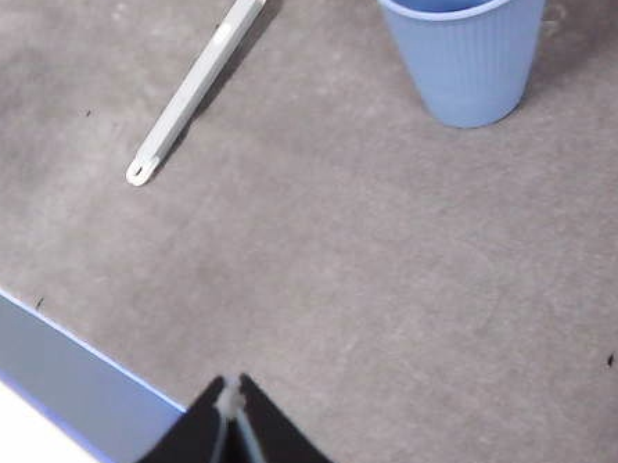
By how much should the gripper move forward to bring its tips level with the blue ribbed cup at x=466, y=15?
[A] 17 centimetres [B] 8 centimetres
A
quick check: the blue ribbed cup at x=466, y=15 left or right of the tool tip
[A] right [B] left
A
